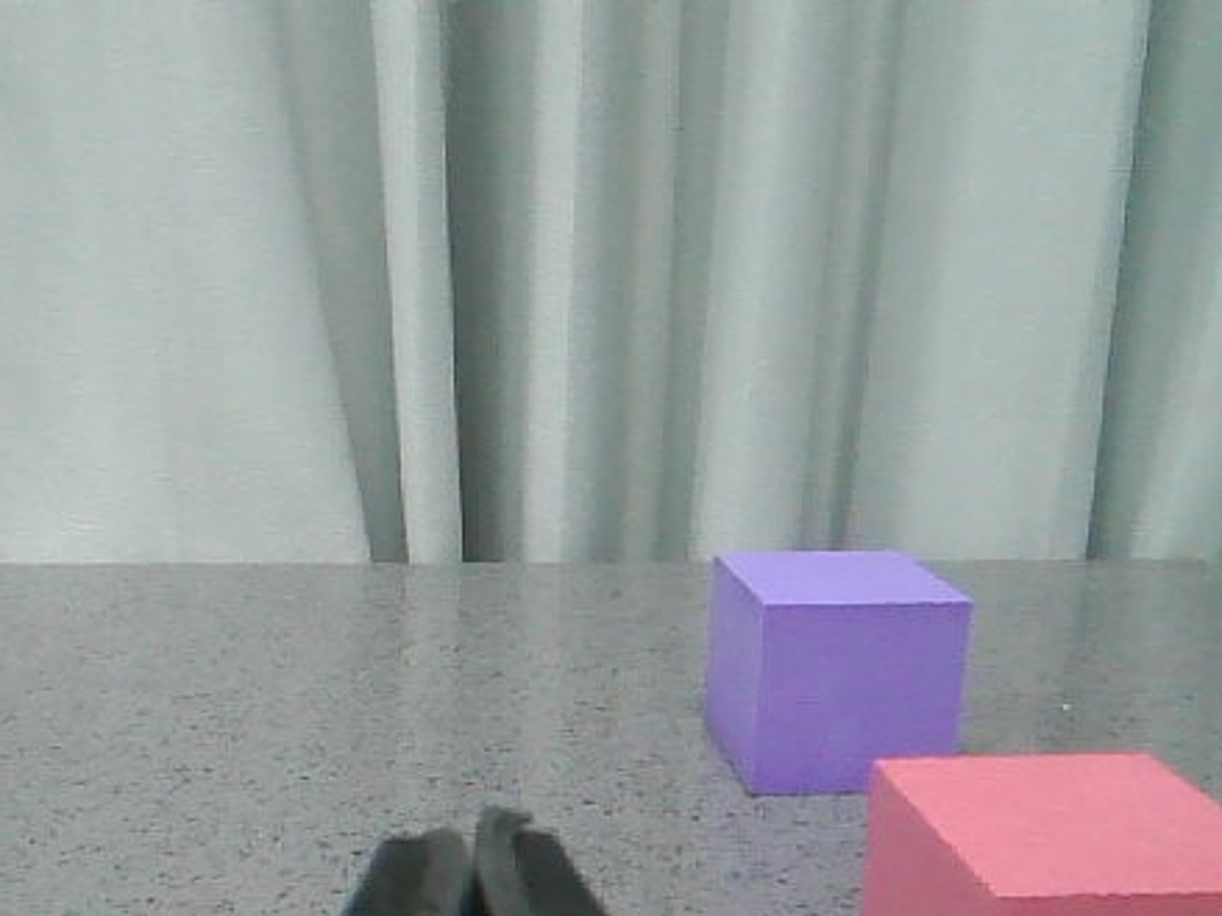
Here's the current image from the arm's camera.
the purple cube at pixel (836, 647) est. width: 8.0 cm
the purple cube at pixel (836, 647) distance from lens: 39.4 cm
